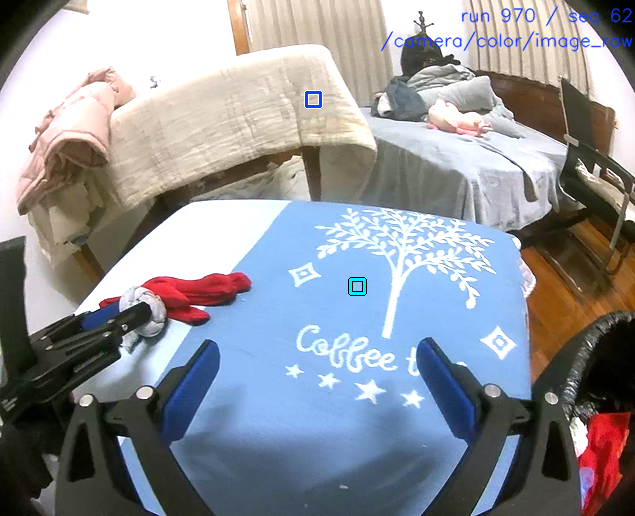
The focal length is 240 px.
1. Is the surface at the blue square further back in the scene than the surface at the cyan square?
yes
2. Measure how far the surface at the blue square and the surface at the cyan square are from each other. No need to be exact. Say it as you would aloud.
forty-eight centimetres
